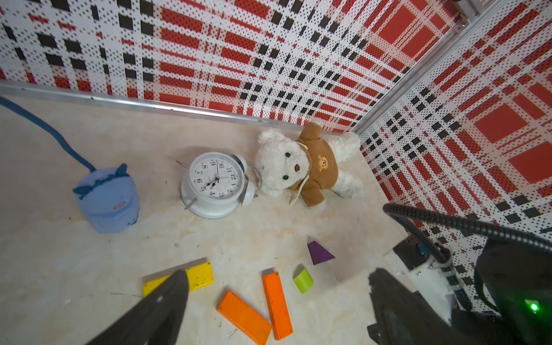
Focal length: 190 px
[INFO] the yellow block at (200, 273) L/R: Left.
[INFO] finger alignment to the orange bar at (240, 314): Left by 58 millimeters, down by 229 millimeters.
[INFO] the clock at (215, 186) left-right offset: Left by 113 millimeters.
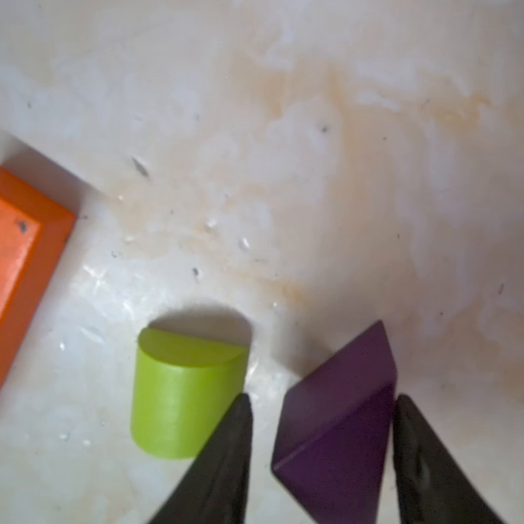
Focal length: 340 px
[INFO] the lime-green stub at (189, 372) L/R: Left.
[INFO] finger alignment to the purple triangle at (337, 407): Right by 6 millimeters, up by 6 millimeters.
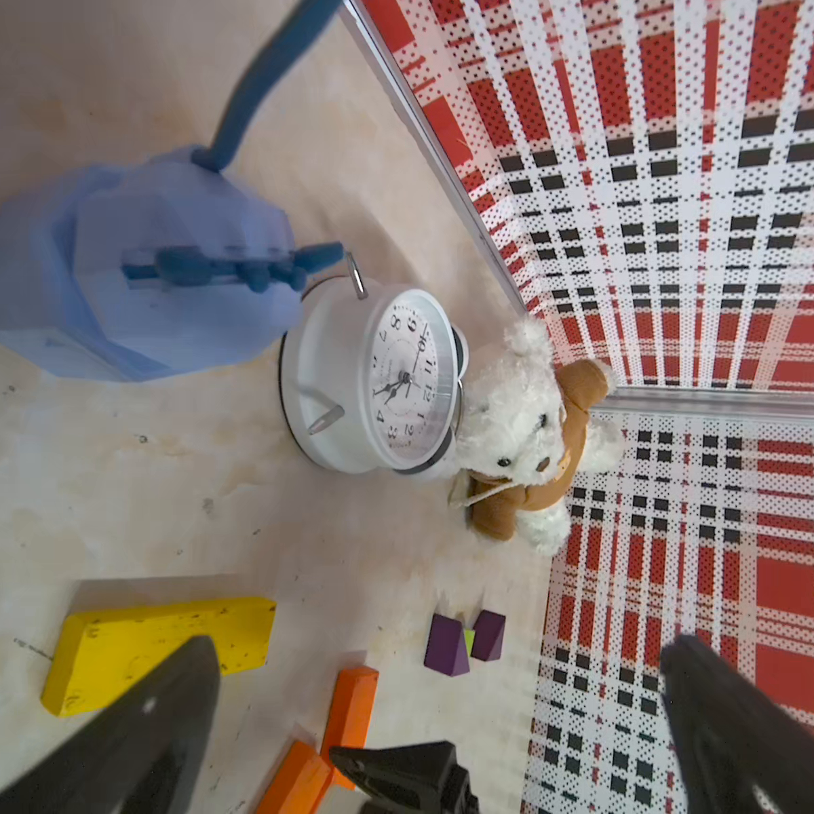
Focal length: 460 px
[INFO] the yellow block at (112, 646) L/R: Left.
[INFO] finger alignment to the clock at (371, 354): Left by 33 millimeters, up by 5 millimeters.
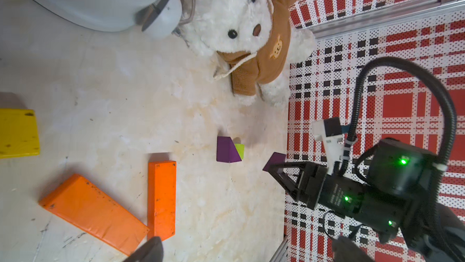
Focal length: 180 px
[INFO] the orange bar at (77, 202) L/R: Left.
